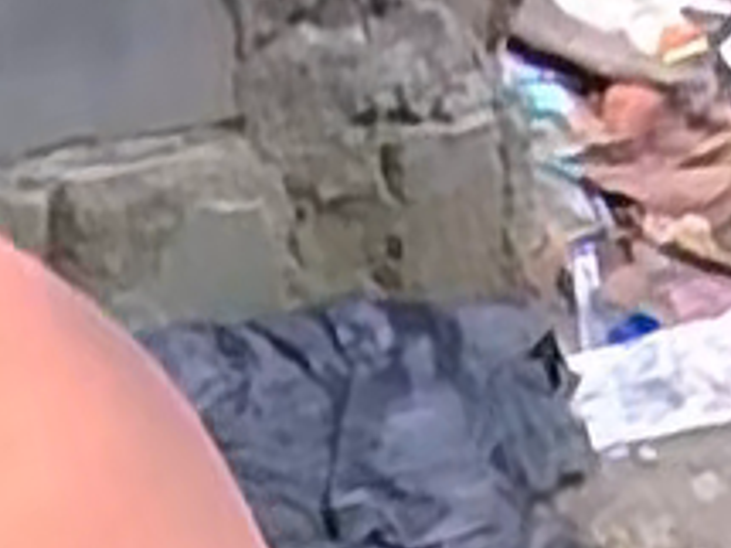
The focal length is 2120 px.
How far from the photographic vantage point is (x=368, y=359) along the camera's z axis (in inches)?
55.60

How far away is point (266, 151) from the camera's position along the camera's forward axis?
55.94 inches

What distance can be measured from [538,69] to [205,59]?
0.505 meters

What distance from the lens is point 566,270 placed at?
1.535 m

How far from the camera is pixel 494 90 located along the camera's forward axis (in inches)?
57.87

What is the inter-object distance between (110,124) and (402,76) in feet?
0.668

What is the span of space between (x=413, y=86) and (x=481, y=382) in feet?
0.675

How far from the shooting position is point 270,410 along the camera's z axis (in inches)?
54.24

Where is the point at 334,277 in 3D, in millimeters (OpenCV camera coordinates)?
(-21, 2, 1450)

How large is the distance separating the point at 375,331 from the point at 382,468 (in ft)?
0.499

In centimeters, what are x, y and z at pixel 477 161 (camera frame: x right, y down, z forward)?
(7.8, -7.8, 146.3)

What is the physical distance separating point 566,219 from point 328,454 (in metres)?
0.355

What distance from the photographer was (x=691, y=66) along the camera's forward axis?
1.826 metres

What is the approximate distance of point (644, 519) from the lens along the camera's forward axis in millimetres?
1317

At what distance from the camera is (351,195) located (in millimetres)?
1439

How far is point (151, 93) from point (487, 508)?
334 mm

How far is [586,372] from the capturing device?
4.702 ft

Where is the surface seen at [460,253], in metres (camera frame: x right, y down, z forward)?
(0.066, -0.014, 1.465)
